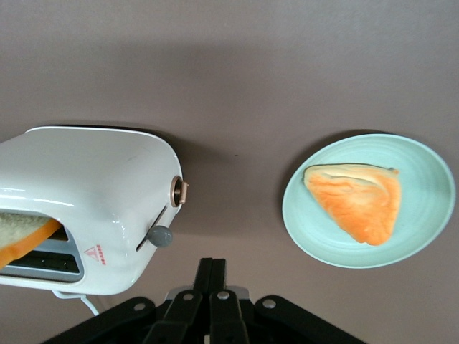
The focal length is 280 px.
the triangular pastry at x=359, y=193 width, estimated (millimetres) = 109
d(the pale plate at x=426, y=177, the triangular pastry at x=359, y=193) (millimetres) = 90
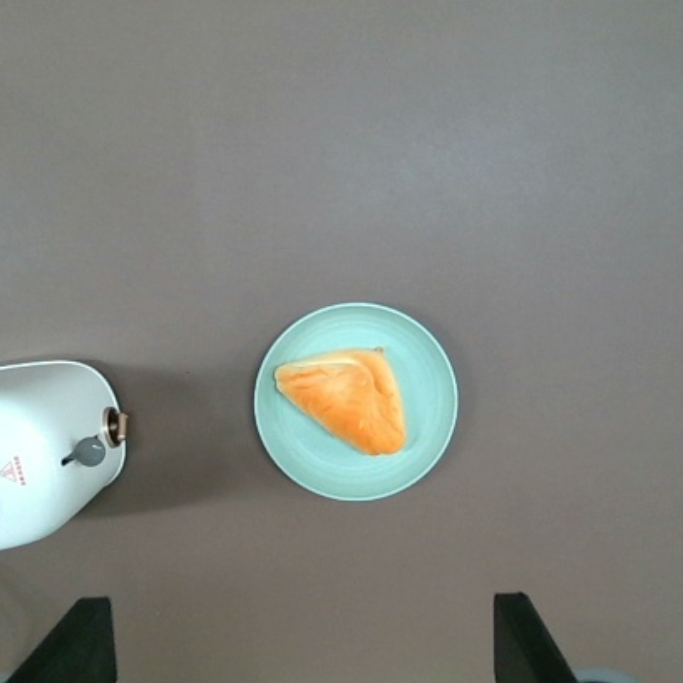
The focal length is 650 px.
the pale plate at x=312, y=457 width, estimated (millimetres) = 200
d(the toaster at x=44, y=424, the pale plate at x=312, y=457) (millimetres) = 258
